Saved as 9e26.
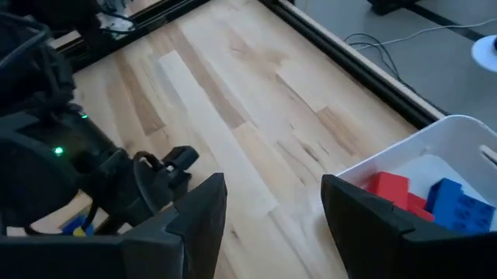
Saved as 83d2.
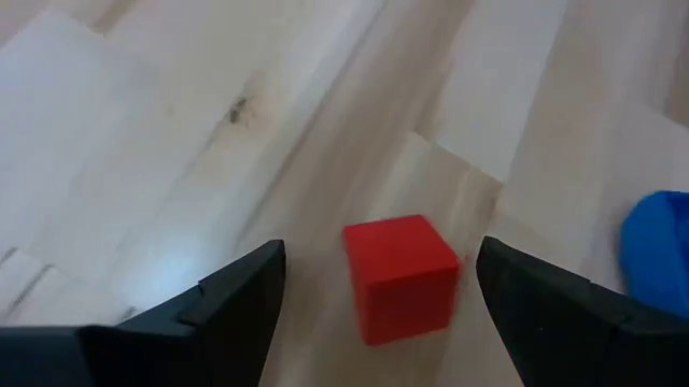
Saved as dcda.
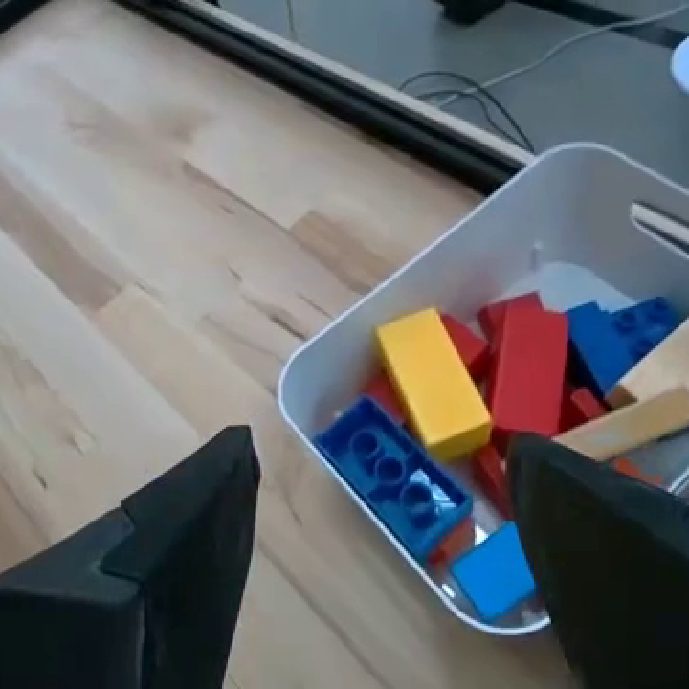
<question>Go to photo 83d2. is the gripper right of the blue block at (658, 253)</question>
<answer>no</answer>
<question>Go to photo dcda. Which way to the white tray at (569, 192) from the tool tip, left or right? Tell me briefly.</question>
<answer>From what I can see, right.</answer>
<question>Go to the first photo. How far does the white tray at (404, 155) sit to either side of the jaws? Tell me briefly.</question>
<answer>17.7 cm right, roughly.</answer>
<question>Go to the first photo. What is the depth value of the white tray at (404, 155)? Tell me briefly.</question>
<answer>Somewhere near 30.9 cm.</answer>
